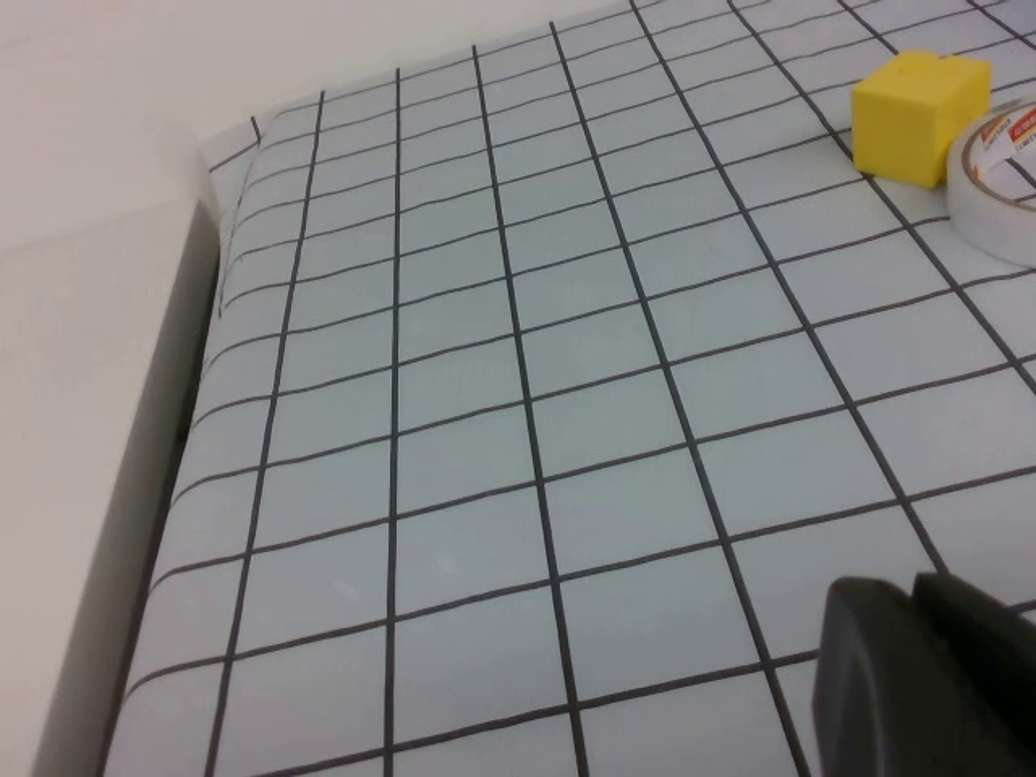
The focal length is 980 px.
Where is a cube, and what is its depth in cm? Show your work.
Position in the image: (915, 104)
Edge pixels: (908, 182), (927, 52)
Size in the image = sqrt((927 - 908)**2 + (182 - 52)**2) = 131 px
Real size ~ 4.8 cm
Distance = focal length * real size / size in the image = 980 * 4.8 / 131 = 35.9 cm
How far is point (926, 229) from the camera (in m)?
0.35
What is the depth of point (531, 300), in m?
0.39
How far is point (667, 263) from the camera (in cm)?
38.4
